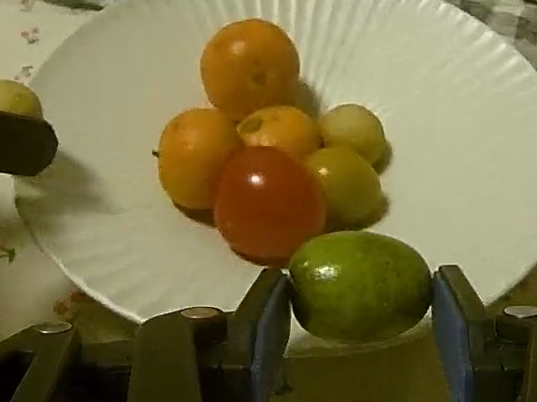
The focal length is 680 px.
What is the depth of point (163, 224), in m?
0.23
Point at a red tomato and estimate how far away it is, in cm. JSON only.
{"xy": [269, 207], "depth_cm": 21.5}
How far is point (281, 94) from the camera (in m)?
0.27
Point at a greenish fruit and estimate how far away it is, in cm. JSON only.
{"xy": [359, 285], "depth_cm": 13.0}
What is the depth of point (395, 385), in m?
0.21
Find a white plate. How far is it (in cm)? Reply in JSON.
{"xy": [480, 171], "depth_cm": 25.7}
